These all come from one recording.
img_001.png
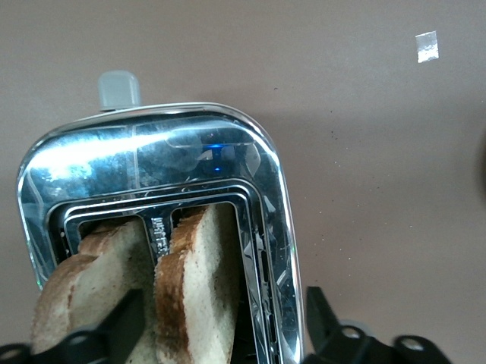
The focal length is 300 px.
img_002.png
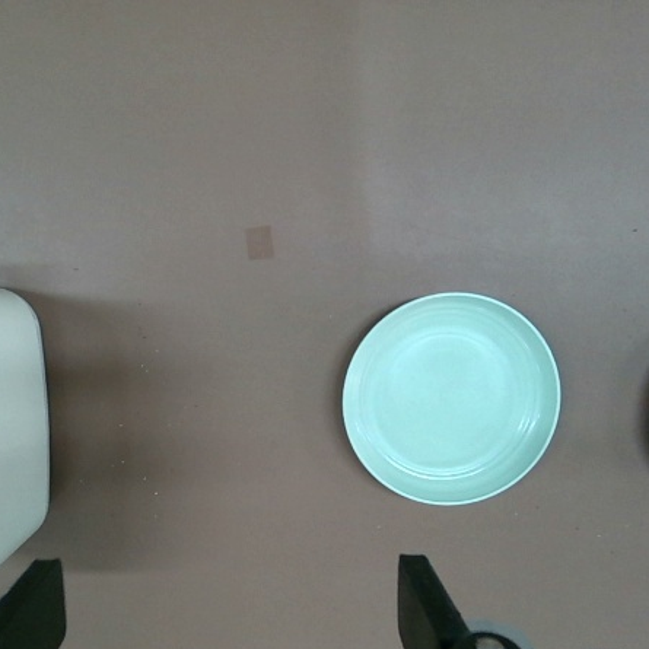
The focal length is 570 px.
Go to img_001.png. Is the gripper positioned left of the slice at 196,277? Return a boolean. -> False
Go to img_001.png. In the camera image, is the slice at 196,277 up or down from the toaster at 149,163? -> Down
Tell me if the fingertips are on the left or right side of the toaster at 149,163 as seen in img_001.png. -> Right
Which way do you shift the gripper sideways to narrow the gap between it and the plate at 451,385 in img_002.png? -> Right
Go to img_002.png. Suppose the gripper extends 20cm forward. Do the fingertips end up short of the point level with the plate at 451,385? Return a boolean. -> True
